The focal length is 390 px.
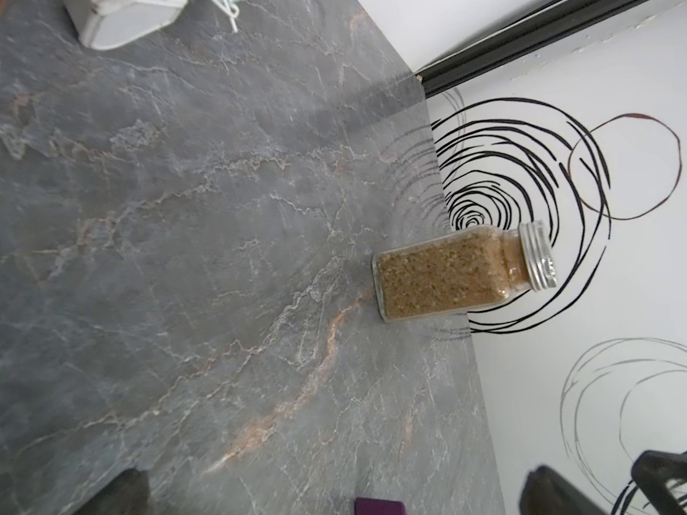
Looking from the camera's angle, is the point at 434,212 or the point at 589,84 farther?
the point at 589,84

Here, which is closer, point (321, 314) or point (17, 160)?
point (17, 160)

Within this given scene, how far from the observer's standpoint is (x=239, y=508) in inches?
5.74

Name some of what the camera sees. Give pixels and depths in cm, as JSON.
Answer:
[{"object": "spice jar", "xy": [463, 274], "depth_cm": 25.7}]

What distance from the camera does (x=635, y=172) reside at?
0.494m

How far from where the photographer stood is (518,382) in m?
0.541

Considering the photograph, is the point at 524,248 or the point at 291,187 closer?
the point at 291,187

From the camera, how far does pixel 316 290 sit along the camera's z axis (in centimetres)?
22.1

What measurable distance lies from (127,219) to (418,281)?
190 mm

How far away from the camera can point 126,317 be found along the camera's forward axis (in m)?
0.124

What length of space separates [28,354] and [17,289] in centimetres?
1.6

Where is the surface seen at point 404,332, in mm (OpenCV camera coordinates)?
(49, 58, 321)

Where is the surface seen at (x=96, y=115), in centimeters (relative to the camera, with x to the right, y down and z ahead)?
(-8.2, -4.4, 12.9)

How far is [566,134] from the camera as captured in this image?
533 millimetres

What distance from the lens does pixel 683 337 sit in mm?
463

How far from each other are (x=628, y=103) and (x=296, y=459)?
1.850ft

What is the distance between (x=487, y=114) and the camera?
1.914 feet

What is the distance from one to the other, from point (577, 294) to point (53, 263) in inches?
22.16
